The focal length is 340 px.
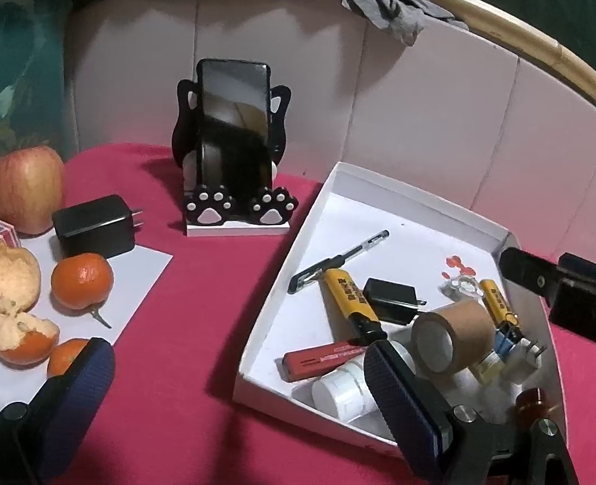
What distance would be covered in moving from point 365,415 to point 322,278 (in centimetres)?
12.7

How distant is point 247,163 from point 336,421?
242mm

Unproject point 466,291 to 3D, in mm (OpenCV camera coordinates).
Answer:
(174, 47, 306)

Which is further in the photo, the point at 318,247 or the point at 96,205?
the point at 318,247

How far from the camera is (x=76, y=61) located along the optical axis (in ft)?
1.15

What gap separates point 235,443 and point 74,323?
14.2 centimetres

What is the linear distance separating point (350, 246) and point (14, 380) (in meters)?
0.31

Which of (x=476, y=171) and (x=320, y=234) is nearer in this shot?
(x=320, y=234)

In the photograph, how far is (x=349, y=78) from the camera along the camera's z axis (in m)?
0.35

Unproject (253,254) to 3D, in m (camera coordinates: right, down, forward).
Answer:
(-0.039, 0.011, 0.297)

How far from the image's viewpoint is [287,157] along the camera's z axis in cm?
42.1

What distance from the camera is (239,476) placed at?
149mm

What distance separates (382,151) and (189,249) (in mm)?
259

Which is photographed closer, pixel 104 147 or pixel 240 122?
pixel 240 122

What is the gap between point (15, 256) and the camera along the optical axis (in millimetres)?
187

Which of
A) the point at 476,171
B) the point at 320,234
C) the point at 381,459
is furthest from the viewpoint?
the point at 476,171

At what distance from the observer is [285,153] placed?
0.42 m

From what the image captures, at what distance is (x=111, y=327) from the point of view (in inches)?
7.94

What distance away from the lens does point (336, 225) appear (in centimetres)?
36.1

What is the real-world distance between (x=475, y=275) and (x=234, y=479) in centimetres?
32.6

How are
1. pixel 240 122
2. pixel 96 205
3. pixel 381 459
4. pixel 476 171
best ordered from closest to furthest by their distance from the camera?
1. pixel 381 459
2. pixel 96 205
3. pixel 240 122
4. pixel 476 171

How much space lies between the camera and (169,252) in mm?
275

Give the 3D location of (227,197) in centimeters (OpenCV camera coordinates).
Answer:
(-6.1, -4.1, 29.0)
